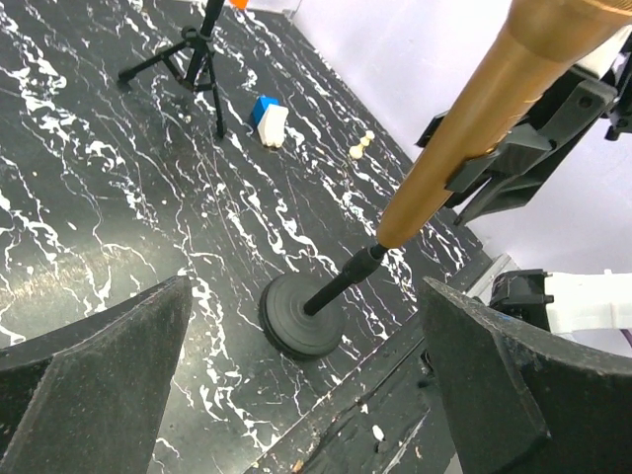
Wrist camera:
Prompt: How much more depth does the spot at (416, 132) have than the spot at (485, 354)?
Response: 72.2 cm

Prompt: Tell me which of the spot at (414, 450) and the spot at (73, 300) sits nearer to the lens.
Response: the spot at (73, 300)

Prompt: The spot at (485, 354) to the spot at (414, 450), how far?
Response: 41.6 cm

Prompt: please estimate depth for the spot at (160, 291)
Response: 12.3 cm

Prompt: How far is the spot at (247, 315) from where the picture was taken?
Response: 43.1 cm

